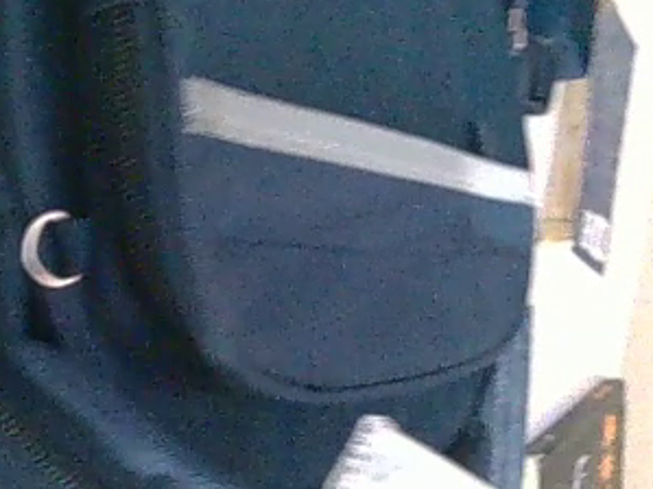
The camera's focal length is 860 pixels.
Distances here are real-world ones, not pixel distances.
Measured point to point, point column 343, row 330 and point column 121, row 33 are 88 millimeters apart.
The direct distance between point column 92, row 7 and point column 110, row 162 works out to 27 millimeters.
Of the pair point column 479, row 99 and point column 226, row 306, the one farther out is point column 479, row 99.
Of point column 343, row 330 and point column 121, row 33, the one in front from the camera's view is point column 121, row 33.
